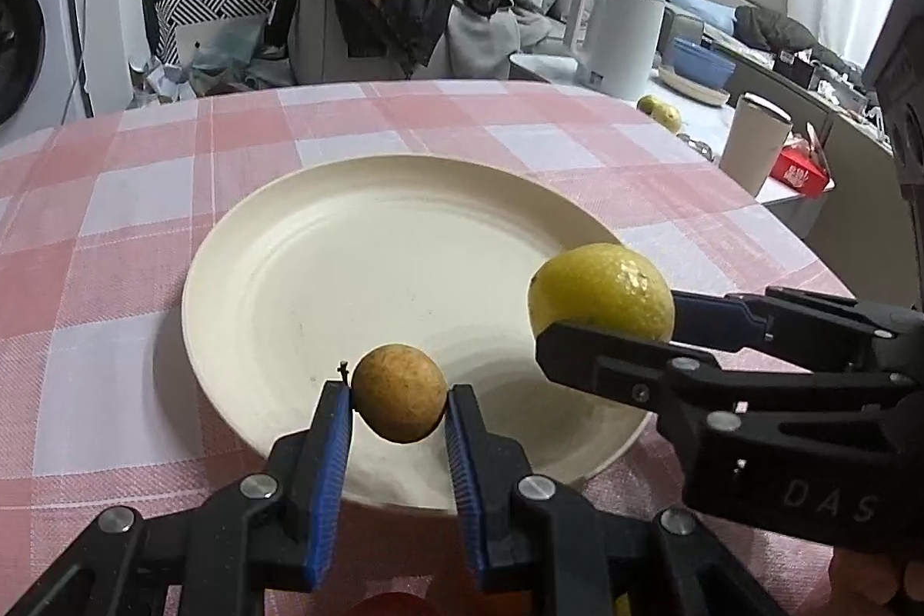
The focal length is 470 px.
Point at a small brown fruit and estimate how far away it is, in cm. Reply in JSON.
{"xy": [400, 393], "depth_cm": 11.6}
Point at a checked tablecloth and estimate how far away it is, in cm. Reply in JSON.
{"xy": [27, 331], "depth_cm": 20.4}
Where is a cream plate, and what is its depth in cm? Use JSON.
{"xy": [411, 193], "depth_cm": 30.7}
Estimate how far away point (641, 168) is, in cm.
40.3
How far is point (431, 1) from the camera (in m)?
1.163
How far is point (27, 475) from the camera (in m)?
0.146
